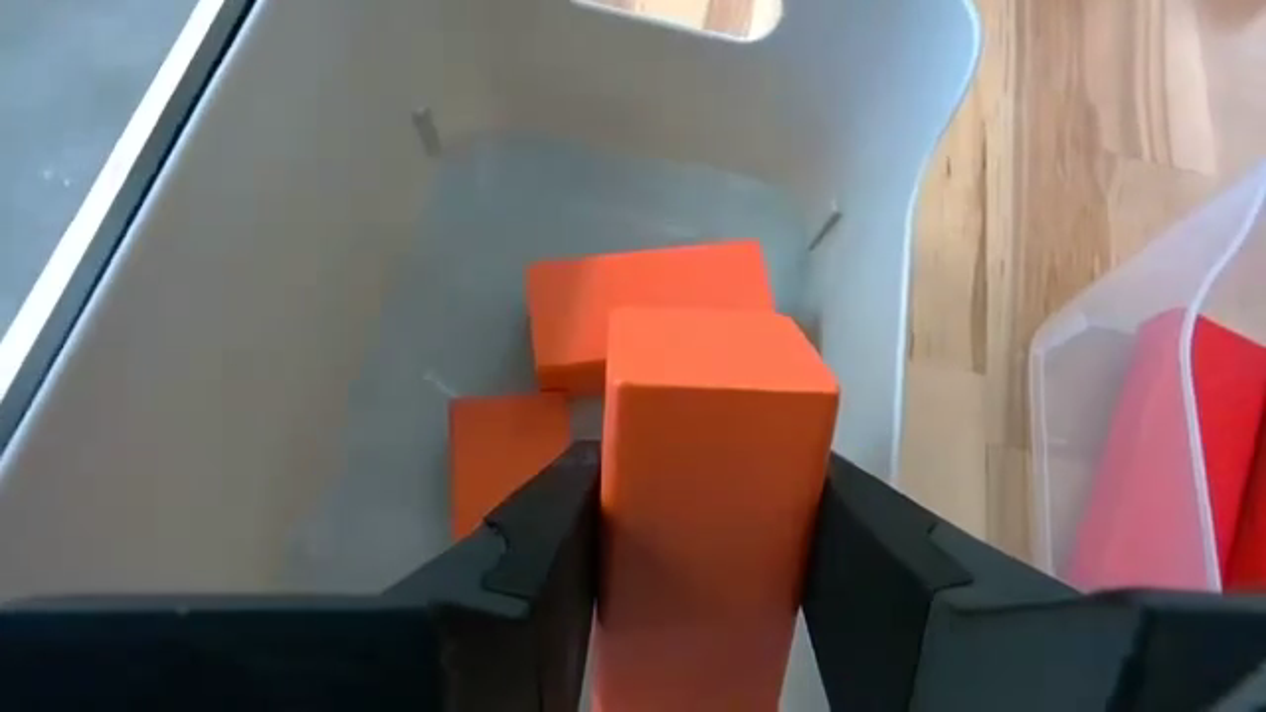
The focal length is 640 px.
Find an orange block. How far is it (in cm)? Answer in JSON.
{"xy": [723, 392], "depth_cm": 7.9}
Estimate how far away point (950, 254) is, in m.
0.21
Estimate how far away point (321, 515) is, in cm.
16.3
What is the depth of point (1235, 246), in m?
0.22
